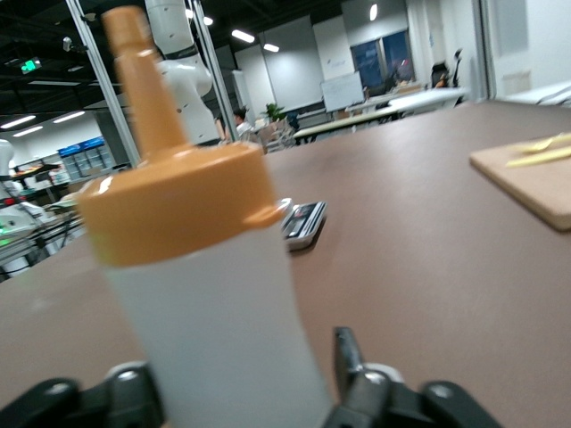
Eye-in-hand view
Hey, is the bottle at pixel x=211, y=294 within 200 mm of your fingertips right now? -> Yes.
